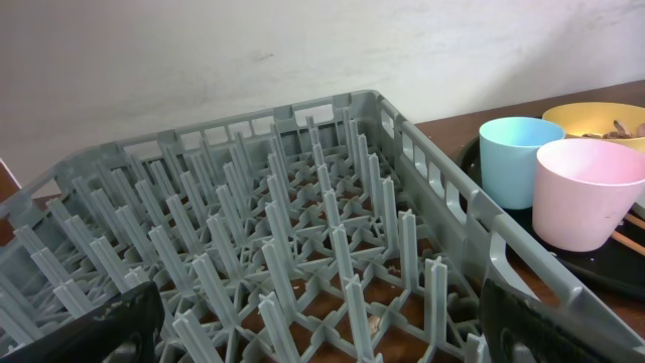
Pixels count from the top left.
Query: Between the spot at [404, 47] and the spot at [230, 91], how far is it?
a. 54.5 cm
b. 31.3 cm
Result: b.
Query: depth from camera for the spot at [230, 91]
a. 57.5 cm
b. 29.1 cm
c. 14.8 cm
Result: a.
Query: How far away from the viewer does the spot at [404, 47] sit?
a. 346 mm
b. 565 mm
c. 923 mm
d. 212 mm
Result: b.
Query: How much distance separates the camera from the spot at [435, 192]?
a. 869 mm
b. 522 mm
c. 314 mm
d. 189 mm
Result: c.
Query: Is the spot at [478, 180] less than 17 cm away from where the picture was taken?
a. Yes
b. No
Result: b.
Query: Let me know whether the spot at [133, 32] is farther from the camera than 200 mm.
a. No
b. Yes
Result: b.
